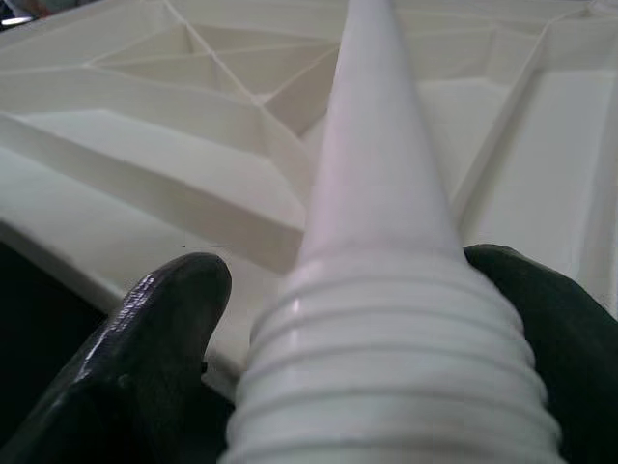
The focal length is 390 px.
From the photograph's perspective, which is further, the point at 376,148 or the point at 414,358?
the point at 376,148

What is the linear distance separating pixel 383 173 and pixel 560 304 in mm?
45

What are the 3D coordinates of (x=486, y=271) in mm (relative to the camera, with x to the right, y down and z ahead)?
(36, 8, 79)

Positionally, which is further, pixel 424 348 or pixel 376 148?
pixel 376 148

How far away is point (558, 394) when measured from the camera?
6.3 cm

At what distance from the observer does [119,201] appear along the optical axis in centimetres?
17.1

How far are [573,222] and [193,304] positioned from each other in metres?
0.14

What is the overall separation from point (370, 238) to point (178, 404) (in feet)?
0.15

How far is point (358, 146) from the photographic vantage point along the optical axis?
9.9cm

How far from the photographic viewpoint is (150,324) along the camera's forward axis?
66mm

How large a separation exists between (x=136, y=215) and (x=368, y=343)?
0.439ft

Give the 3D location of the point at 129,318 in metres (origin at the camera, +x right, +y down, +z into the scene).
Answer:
(-0.031, 0.015, 0.067)

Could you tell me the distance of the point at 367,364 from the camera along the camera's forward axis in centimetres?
5.9

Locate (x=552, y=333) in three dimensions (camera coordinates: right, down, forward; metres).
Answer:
(0.040, 0.017, 0.063)

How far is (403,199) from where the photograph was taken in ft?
0.28

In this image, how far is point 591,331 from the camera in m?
0.06

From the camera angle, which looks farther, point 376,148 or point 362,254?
point 376,148

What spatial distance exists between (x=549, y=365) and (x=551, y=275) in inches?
0.72

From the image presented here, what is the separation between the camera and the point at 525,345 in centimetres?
6.4

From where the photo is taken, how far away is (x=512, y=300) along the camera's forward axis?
71 millimetres

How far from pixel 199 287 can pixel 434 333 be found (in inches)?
1.87
